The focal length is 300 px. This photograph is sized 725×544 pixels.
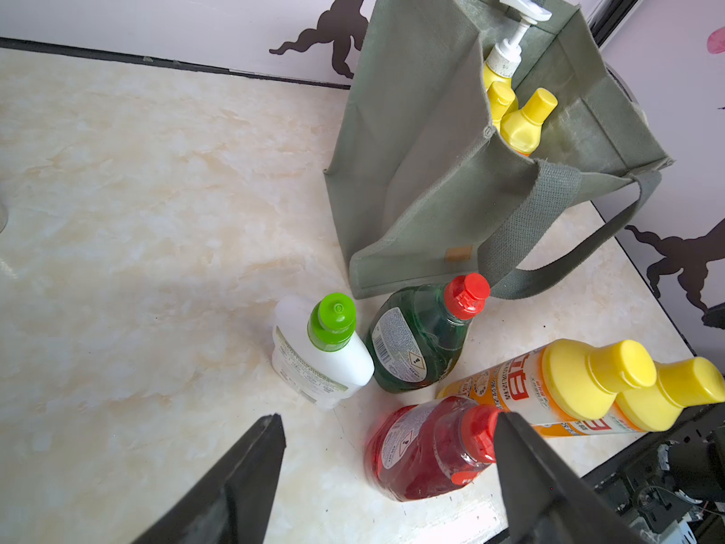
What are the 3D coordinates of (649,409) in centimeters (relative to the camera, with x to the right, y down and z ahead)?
(20.6, 9.2, 20.4)

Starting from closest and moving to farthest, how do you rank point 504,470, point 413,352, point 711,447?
point 504,470
point 413,352
point 711,447

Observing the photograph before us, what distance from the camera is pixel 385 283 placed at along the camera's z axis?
0.43 meters

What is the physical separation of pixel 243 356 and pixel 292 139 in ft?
1.08

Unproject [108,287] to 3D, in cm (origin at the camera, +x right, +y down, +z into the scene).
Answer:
(-26.5, 1.5, 34.3)

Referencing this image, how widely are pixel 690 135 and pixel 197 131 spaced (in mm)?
922

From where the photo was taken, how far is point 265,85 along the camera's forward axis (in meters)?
0.54

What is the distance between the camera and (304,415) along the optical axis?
1.103 feet

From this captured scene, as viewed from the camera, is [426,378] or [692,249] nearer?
[426,378]

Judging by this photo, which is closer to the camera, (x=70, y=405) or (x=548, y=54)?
(x=70, y=405)

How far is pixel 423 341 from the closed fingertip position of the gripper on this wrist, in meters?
0.17

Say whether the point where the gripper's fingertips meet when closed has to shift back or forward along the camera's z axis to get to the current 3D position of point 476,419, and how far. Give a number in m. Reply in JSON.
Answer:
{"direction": "forward", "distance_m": 0.086}

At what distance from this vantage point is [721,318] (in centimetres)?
21.5

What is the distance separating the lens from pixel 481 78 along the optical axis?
194 mm

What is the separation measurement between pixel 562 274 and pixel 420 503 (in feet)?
0.89

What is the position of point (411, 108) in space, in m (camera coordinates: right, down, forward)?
(0.049, -0.149, 0.287)

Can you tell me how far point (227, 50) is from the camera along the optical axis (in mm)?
537

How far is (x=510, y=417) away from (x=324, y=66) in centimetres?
68.0

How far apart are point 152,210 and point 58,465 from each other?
24.8 cm

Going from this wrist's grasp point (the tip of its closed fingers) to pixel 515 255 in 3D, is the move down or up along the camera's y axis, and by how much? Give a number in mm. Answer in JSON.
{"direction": "up", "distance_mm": 60}

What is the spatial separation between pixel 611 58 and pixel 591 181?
2.462 ft

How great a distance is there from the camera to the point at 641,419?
0.21 metres

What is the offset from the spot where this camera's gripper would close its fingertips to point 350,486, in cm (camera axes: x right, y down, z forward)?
(-1.9, 15.7, 22.2)

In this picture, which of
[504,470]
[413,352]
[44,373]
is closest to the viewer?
[504,470]

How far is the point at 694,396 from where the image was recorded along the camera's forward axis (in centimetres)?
18.9

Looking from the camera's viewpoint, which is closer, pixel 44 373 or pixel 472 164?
pixel 472 164

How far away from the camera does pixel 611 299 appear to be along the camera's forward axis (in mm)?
545
